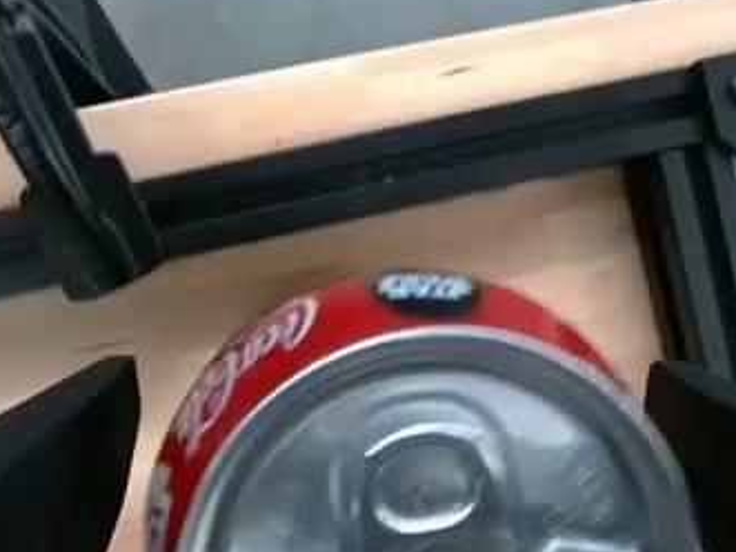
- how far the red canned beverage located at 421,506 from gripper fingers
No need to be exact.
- ~3 centimetres
